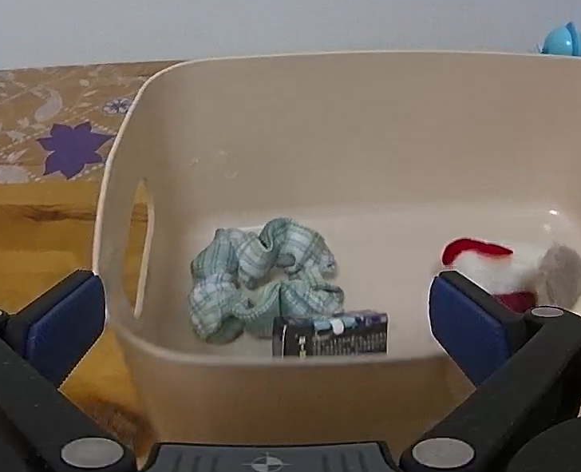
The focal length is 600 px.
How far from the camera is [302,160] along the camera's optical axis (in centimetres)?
36.1

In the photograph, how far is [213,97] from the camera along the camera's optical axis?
0.327 metres

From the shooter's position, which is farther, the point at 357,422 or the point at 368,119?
the point at 368,119

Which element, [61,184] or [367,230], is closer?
[367,230]

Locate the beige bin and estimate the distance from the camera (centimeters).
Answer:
(350, 110), 34.5 centimeters

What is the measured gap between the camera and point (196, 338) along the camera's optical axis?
31.2 centimetres

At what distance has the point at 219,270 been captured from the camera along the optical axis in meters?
0.328

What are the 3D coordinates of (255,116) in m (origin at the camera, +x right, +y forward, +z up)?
(-0.020, 0.339, 0.069)

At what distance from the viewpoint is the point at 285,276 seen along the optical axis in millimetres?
324

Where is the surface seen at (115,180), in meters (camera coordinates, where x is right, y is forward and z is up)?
(-0.073, 0.240, 0.022)

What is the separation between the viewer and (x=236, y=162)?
1.168ft

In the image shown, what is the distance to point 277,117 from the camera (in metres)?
0.342

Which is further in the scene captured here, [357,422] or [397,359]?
[357,422]

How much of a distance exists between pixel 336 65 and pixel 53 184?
0.232 meters

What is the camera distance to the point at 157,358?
0.172m

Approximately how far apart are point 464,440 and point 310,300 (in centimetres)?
23.4

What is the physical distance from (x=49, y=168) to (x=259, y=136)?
19.1 centimetres

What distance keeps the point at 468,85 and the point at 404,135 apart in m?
0.050
